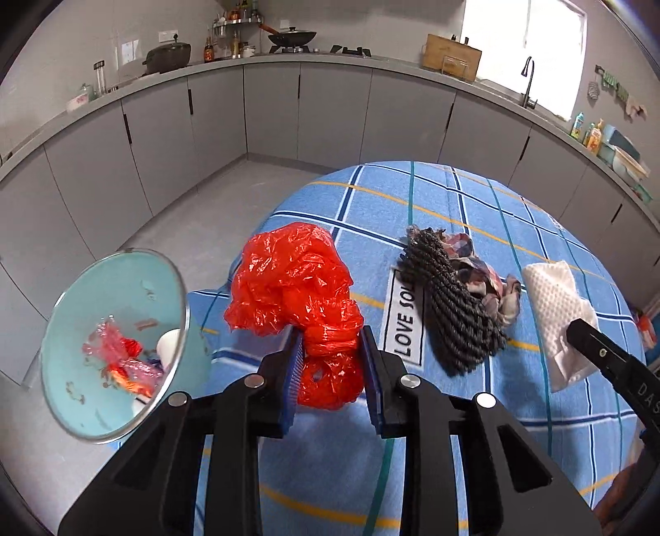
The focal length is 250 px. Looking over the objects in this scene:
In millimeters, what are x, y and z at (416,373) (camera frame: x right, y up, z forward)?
(61, -73, 165)

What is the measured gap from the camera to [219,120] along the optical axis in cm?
122.2

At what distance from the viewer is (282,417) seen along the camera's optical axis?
0.068 m

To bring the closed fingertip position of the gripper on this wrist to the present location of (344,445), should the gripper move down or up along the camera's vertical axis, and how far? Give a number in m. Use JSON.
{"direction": "down", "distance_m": 0.066}

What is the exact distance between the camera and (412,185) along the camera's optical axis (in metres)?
0.334

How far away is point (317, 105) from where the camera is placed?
4.005ft

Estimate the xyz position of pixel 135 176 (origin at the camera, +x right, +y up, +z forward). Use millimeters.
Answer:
(-908, 442, 865)

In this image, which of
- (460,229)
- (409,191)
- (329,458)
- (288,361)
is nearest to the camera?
(288,361)

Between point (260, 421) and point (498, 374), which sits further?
point (498, 374)

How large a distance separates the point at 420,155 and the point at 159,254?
133.4 cm

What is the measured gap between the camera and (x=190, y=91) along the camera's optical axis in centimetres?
91.4

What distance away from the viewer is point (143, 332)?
31.1 cm

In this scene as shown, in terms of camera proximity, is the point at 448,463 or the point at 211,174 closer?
the point at 448,463

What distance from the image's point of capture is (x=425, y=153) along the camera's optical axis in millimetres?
1190

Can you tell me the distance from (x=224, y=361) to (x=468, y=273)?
203 mm

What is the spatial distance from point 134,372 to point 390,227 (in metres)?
0.374

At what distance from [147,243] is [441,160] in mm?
1605

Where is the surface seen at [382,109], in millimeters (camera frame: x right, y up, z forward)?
(271, 839, 1110)

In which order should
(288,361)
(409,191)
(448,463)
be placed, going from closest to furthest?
(448,463) < (288,361) < (409,191)

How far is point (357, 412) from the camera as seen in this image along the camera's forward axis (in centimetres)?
13.8

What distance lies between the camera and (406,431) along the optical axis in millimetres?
64

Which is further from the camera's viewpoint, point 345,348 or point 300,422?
point 300,422

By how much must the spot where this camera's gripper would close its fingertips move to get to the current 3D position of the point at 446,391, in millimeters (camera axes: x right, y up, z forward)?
(84, -52, 26)

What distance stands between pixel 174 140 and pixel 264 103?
24.39 inches

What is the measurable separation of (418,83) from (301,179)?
3.033 feet

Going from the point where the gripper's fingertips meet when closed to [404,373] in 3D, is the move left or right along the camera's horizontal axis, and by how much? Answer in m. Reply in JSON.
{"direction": "right", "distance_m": 0.027}

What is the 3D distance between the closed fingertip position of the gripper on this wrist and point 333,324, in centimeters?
2.3
